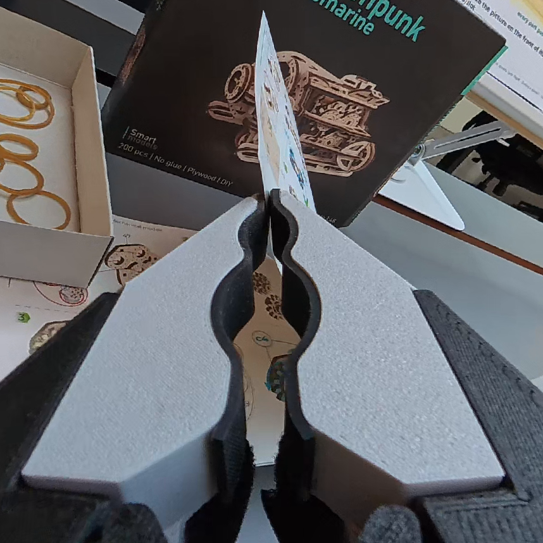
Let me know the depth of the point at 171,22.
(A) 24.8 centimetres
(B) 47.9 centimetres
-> (A)
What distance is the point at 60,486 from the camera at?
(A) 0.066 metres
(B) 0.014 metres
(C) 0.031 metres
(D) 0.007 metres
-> (A)
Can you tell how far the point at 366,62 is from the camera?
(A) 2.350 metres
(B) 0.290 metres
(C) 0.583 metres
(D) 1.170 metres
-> (B)
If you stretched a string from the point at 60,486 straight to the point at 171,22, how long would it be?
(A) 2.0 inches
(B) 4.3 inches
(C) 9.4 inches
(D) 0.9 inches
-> (C)
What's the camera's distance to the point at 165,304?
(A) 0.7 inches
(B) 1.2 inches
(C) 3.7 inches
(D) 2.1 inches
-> (C)
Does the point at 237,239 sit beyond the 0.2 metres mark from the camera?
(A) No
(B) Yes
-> (A)
